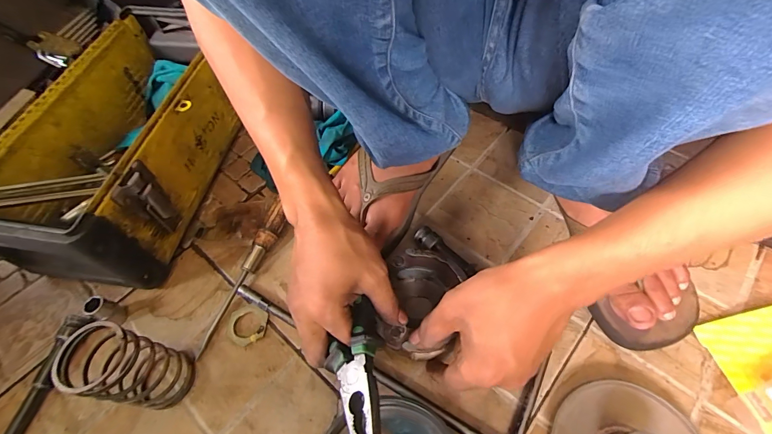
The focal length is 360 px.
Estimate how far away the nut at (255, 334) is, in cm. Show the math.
Edges: (248, 304), (248, 345)
Physical size ≈ 4.2 cm
Apparent size = 345 − 304 = 41 px
Distance = focal length × physical size / apparent size = 360 × 4.2 / 41 = 36.9 cm
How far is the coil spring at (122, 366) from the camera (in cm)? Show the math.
Edges: (56, 352), (195, 376)
Physical size ≈ 12.0 cm
Apparent size = √((195 − 56)² + (376 − 352)²) = 141 px
Distance = focal length × physical size / apparent size = 360 × 12.0 / 141 = 30.6 cm
